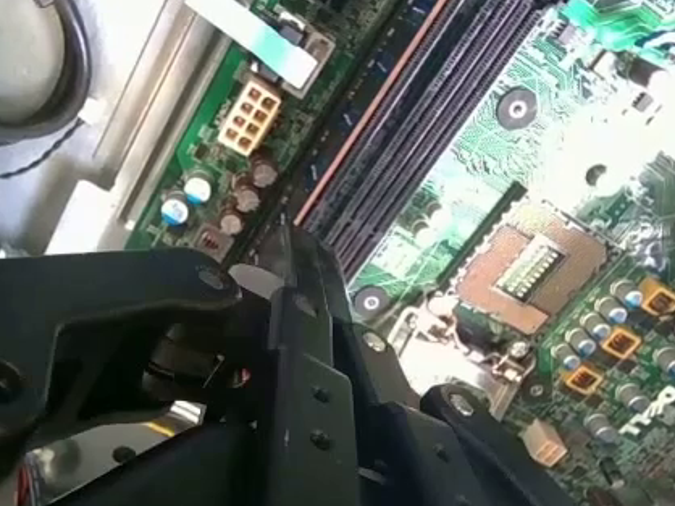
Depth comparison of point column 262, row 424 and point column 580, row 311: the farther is point column 580, row 311.
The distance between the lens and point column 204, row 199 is 186 millimetres.
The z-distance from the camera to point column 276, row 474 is 71 millimetres.
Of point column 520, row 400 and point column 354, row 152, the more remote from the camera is point column 520, row 400.
